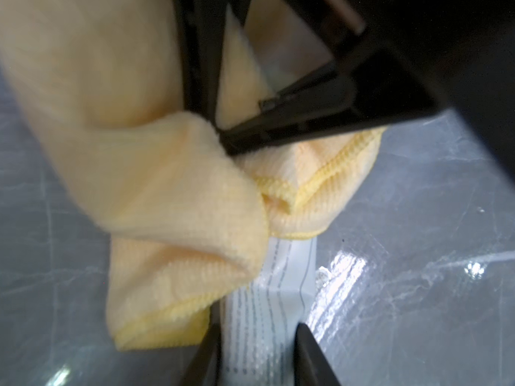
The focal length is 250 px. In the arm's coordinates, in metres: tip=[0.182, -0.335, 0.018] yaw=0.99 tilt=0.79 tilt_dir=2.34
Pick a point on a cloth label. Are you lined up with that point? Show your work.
Cloth label: pixel (273, 270)
Going straight down, the gripper lands at: (259, 337)
Gap right in the picture ≈ 0.001 m
Gap up in the picture ≈ 0.022 m
Picture right, in the arm's axes = (cos(yaw), sin(yaw)) = (cos(0.99), sin(0.99)) = (0.549, 0.836)
Picture up, in the arm's axes = (-sin(yaw), cos(yaw)) = (-0.836, 0.549)
Move = gap right × picture right + gap up × picture up = 0.001 × (0.549, 0.836) + 0.022 × (-0.836, 0.549) = (-0.018, 0.013) m
Target = tip + move = (0.182, -0.335) + (-0.018, 0.013) = (0.164, -0.322) m
Distance to move = √((-0.018)² + 0.013²) = 0.022 m
Lined up (within 0.02 m)? 0.022 ≥ 0.02, so no
